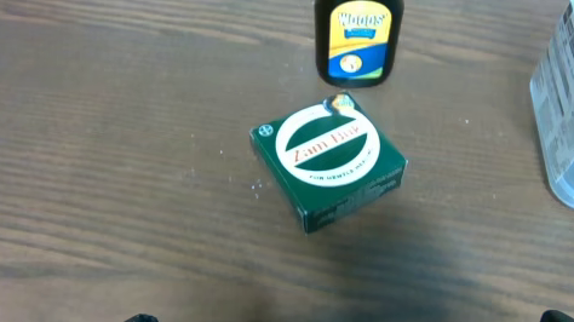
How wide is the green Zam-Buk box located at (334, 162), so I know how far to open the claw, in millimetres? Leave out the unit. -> 63
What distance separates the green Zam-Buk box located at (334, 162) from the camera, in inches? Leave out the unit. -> 8.2
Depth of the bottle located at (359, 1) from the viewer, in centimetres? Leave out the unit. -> 21.9
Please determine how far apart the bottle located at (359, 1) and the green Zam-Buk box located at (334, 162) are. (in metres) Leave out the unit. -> 0.092
